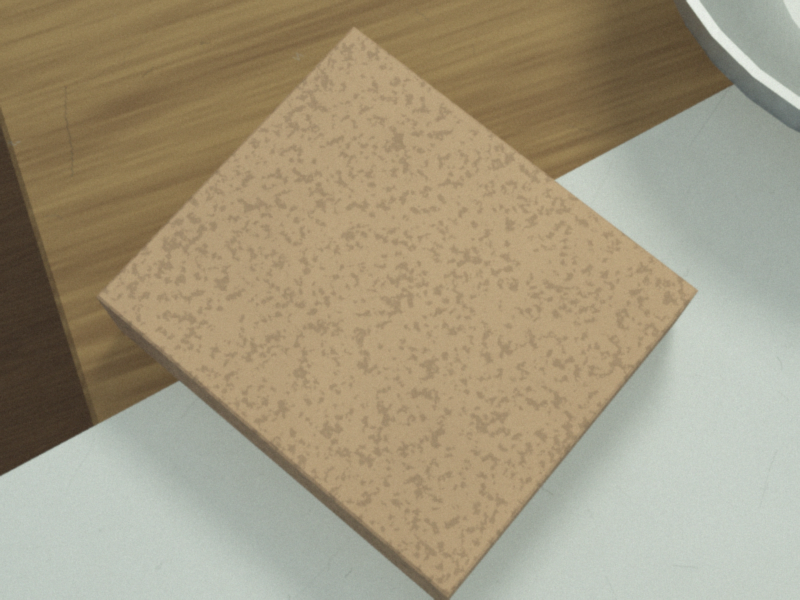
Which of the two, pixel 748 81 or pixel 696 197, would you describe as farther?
pixel 696 197

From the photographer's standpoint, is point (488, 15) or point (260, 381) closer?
point (260, 381)

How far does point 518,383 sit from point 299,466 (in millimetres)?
64

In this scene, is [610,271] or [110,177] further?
[110,177]

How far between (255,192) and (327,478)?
0.09 metres

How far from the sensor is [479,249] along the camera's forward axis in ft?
1.26

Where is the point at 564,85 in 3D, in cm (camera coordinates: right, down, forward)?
(5.3, -7.0, 43.9)

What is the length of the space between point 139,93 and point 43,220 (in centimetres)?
5.2

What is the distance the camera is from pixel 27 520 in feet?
1.30

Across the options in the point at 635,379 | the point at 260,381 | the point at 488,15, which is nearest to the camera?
the point at 260,381

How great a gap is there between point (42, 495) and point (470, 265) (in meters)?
0.14

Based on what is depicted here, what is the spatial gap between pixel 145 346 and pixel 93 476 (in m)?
0.04

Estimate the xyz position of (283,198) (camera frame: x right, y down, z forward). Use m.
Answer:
(-0.033, -0.029, 0.388)

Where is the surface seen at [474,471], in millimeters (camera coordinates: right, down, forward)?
(20, 46, 365)

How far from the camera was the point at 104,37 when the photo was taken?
0.44 metres

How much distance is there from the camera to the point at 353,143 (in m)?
0.39

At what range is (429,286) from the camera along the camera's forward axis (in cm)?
38.1

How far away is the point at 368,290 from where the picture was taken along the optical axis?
14.97 inches

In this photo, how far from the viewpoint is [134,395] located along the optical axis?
408 millimetres

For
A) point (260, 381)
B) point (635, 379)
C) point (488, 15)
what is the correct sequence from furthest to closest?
point (488, 15), point (635, 379), point (260, 381)

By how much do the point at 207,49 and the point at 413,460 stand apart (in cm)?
16.1

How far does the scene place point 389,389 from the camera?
1.220 feet

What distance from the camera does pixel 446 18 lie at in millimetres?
446
